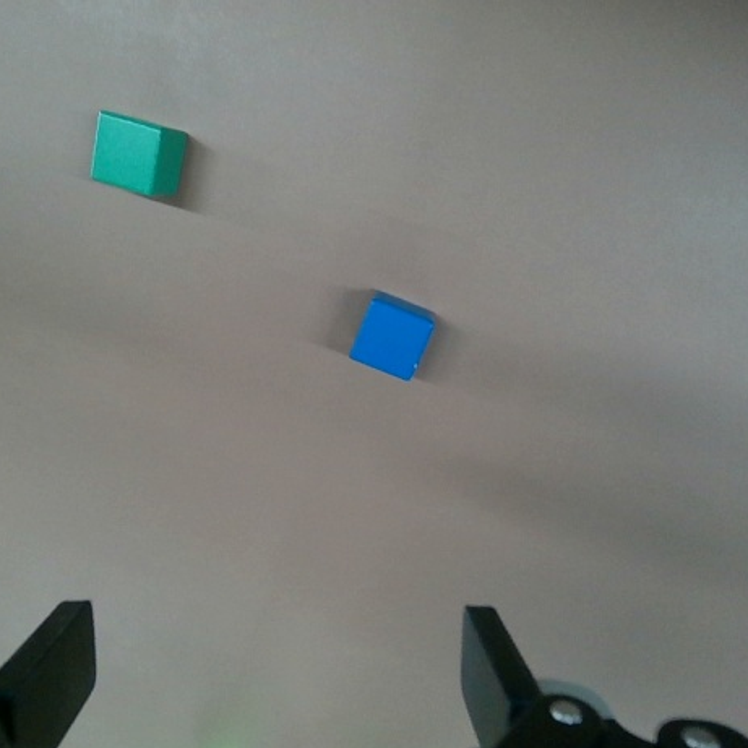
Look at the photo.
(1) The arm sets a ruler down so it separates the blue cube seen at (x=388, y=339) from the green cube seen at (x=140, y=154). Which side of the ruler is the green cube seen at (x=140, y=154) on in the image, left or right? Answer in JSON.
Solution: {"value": "left"}
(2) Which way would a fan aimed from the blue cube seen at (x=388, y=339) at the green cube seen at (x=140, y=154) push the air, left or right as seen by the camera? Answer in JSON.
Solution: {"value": "left"}
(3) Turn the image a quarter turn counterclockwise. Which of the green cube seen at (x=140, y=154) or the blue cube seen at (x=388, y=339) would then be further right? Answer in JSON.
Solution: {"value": "the blue cube"}
